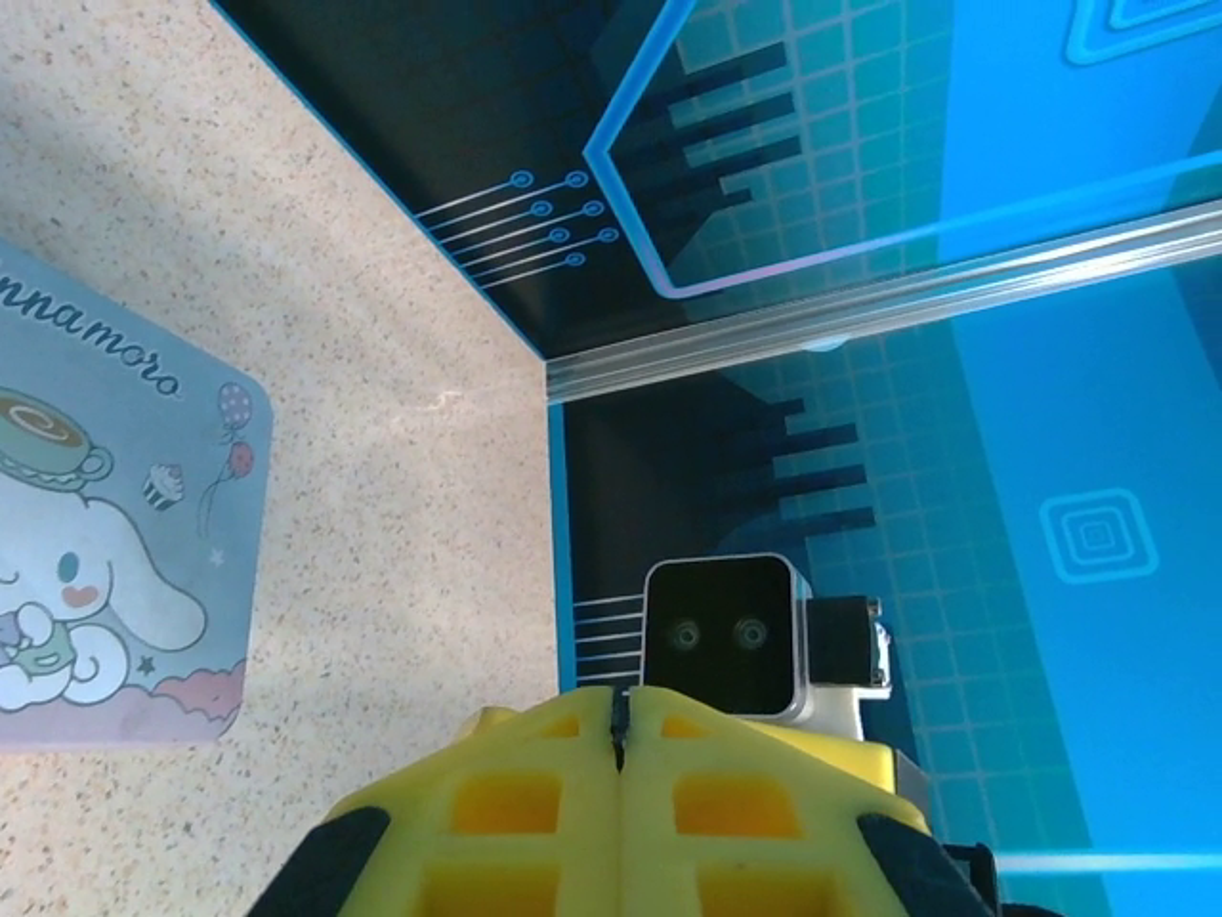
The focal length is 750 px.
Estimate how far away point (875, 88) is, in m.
0.528
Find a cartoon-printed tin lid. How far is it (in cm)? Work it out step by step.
Pixel: (134, 438)
Edge pixels: (135, 316), (135, 742)
Span in pixels = 742 - 316 = 426 px
Physical span ≈ 12.8 cm
Depth = focal length · physical span / span in pixels = 750 · 12.8 / 426 = 22.5 cm
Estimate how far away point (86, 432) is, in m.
0.211
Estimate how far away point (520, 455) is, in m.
0.692
